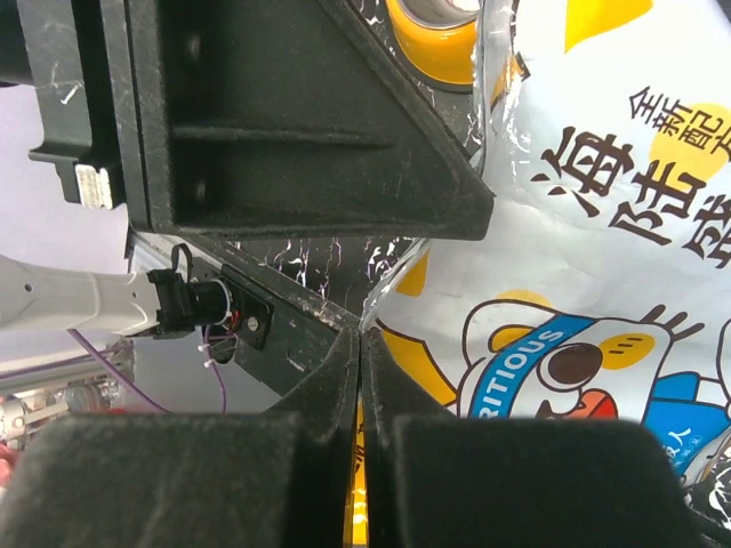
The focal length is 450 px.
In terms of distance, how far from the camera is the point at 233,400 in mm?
665

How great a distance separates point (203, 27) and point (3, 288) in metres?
0.378

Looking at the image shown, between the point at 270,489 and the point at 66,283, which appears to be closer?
the point at 270,489

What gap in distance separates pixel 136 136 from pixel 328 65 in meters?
0.043

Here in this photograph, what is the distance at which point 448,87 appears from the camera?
16.37 inches

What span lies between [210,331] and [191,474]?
67.7cm

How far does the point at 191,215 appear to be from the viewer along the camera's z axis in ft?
0.337

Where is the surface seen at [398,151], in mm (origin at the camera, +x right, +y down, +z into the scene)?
(8, -31, 110)

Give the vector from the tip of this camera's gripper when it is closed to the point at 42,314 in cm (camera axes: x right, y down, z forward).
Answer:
(-28.6, 1.2, 24.5)

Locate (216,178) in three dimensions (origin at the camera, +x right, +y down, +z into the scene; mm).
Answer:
(-36, -24, 108)

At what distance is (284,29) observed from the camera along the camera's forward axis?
9.4cm

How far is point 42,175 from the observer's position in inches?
26.94

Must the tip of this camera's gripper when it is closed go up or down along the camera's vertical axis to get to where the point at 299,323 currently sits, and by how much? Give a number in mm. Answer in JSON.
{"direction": "down", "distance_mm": 37}

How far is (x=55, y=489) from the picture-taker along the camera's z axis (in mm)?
30

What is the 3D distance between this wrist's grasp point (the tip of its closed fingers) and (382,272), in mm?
333

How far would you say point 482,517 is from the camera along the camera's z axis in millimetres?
29

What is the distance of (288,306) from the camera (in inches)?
22.84

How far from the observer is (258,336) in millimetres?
611

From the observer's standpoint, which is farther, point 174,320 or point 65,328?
point 174,320

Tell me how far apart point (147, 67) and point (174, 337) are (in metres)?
0.552

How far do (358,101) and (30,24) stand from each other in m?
0.064

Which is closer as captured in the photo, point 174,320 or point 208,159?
point 208,159

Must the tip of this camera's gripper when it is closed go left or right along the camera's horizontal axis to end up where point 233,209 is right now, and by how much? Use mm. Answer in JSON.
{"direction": "left", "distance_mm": 31}

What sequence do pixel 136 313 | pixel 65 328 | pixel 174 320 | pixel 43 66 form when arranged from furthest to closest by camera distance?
pixel 174 320 > pixel 136 313 > pixel 65 328 > pixel 43 66

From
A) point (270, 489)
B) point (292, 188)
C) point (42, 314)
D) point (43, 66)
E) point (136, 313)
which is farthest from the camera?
point (136, 313)

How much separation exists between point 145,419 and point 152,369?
88.4cm

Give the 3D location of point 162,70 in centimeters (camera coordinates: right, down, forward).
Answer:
(-3.9, -4.0, 8.5)
